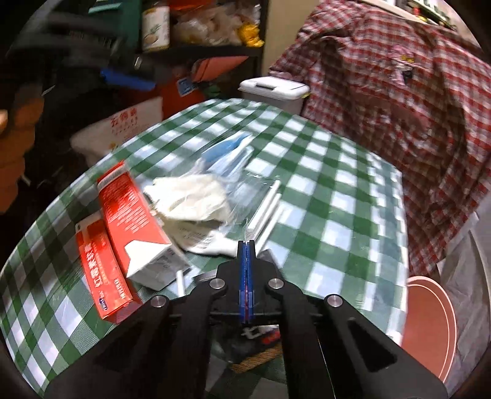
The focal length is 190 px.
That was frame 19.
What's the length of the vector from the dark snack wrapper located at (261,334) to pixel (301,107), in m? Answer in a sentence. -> The distance of the dark snack wrapper located at (261,334) from pixel (301,107) is about 0.730 meters.
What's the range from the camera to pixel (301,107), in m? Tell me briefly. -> Pixel (301,107) lies at roughly 0.641 meters from the camera.
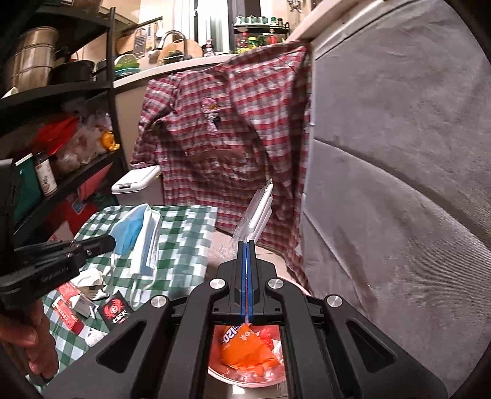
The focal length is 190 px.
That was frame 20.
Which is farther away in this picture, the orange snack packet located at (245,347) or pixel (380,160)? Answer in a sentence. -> Of the orange snack packet located at (245,347) and pixel (380,160), the one sitting further away is the orange snack packet located at (245,347).
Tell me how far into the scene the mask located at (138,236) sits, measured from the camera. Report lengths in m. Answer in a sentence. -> The camera's distance to the mask located at (138,236) comes out to 0.190 meters.
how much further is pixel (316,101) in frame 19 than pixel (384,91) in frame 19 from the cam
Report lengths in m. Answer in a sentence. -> Taking pixel (384,91) in frame 19 as the reference, pixel (316,101) in frame 19 is farther away by 0.204 meters.
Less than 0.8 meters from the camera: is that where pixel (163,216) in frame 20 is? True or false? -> True
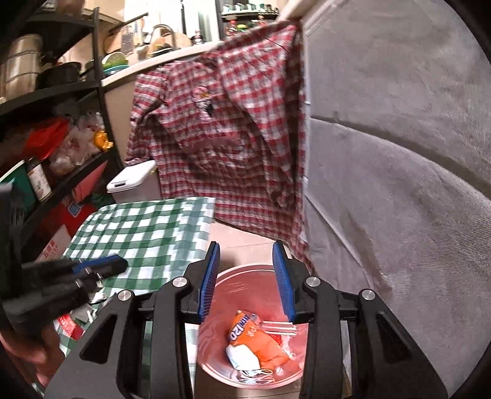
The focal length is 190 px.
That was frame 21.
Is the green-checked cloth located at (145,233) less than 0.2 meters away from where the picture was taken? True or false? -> False
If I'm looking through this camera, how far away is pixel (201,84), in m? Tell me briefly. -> Pixel (201,84) has a depth from the camera of 0.579 meters.
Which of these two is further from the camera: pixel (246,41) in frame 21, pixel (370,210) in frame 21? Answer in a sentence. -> Of pixel (246,41) in frame 21 and pixel (370,210) in frame 21, the camera is farther from pixel (246,41) in frame 21.
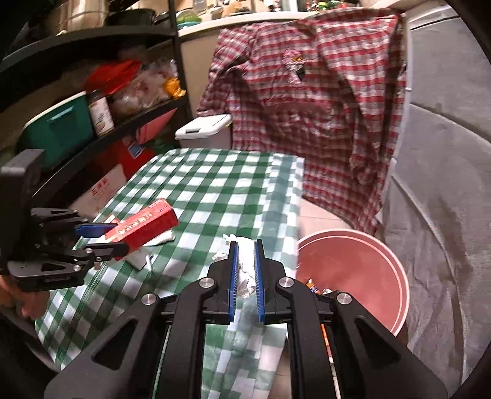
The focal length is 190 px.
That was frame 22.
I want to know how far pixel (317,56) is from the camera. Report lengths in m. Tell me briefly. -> Pixel (317,56) sits 0.446 meters from the camera.
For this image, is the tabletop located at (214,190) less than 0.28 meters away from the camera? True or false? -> False
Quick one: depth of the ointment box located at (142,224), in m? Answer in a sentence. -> The ointment box located at (142,224) sits 0.184 meters from the camera.
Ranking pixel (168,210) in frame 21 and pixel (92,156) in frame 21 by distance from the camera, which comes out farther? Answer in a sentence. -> Given pixel (168,210) in frame 21 and pixel (92,156) in frame 21, the farther one from the lens is pixel (92,156) in frame 21.
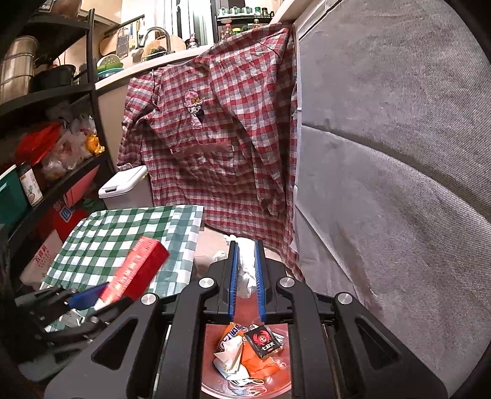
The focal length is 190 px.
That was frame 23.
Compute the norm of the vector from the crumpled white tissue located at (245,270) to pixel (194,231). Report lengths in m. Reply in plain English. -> Straight-line distance, the crumpled white tissue located at (245,270) to pixel (194,231): 0.349 meters.
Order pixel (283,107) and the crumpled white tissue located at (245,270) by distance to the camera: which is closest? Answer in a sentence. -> Comparing pixel (283,107) with the crumpled white tissue located at (245,270), the nearer to the camera is the crumpled white tissue located at (245,270).
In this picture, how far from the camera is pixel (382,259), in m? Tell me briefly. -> The range from the camera to pixel (382,259) is 0.156 meters.
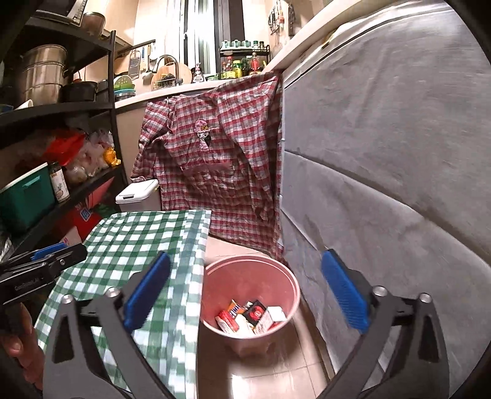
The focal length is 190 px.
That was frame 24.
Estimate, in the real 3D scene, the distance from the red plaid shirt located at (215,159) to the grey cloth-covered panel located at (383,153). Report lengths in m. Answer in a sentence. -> distance from the red plaid shirt located at (215,159) to the grey cloth-covered panel located at (383,153) is roughly 0.738 meters
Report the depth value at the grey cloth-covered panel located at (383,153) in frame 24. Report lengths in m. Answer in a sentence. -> Seen from the camera, the grey cloth-covered panel located at (383,153) in frame 24 lies at a depth of 0.164 meters.
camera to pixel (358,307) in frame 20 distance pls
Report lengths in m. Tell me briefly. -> Pixel (358,307) in frame 20 is at a depth of 0.220 meters.
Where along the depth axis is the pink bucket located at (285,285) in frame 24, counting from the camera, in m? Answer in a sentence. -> Judging by eye, the pink bucket located at (285,285) in frame 24 is 0.445 meters from the camera.
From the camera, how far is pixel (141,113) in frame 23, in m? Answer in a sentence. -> Along the camera's viewing axis, pixel (141,113) in frame 23 is 0.651 meters out.
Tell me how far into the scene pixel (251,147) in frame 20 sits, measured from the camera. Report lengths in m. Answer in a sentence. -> Judging by eye, pixel (251,147) in frame 20 is 0.633 meters from the camera.
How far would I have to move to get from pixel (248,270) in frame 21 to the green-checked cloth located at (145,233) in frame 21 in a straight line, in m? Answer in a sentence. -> As the crow flies, pixel (248,270) in frame 21 to the green-checked cloth located at (145,233) in frame 21 is 0.273 meters.
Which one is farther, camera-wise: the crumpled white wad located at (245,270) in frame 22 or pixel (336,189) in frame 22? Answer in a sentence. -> Between the crumpled white wad located at (245,270) in frame 22 and pixel (336,189) in frame 22, the object deeper in the scene is pixel (336,189) in frame 22.
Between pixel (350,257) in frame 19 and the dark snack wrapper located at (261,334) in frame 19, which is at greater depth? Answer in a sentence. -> Between pixel (350,257) in frame 19 and the dark snack wrapper located at (261,334) in frame 19, the object deeper in the scene is pixel (350,257) in frame 19.
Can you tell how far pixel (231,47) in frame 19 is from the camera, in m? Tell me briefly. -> The scene depth at pixel (231,47) in frame 19 is 0.444 meters.
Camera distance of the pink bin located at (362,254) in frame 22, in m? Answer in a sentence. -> From the lens, the pink bin located at (362,254) in frame 22 is about 0.323 meters away.
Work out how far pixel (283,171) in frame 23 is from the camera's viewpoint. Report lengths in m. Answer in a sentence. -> The camera sees pixel (283,171) in frame 23 at a depth of 0.494 meters.
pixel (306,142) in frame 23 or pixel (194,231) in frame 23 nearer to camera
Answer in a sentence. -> From the camera's viewpoint, the closer of pixel (306,142) in frame 23 and pixel (194,231) in frame 23 is pixel (306,142) in frame 23.
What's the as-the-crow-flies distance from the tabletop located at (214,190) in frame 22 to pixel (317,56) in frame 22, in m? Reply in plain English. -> Straight-line distance, the tabletop located at (214,190) in frame 22 to pixel (317,56) in frame 22: 0.537 meters.
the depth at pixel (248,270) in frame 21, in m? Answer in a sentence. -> Seen from the camera, pixel (248,270) in frame 21 lies at a depth of 0.367 meters.
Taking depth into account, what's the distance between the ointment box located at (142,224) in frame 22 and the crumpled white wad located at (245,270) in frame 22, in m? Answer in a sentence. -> Going straight from the ointment box located at (142,224) in frame 22 to the crumpled white wad located at (245,270) in frame 22 covers 0.135 meters.
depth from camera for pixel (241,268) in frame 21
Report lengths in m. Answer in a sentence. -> Relative to the camera, pixel (241,268) in frame 21 sits at a depth of 0.363 meters.
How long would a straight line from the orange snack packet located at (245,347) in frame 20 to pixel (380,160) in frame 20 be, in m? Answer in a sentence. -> The orange snack packet located at (245,347) in frame 20 and pixel (380,160) in frame 20 sit about 0.481 meters from each other.
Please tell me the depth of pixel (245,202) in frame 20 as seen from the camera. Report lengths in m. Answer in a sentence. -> From the lens, pixel (245,202) in frame 20 is about 0.798 meters away.
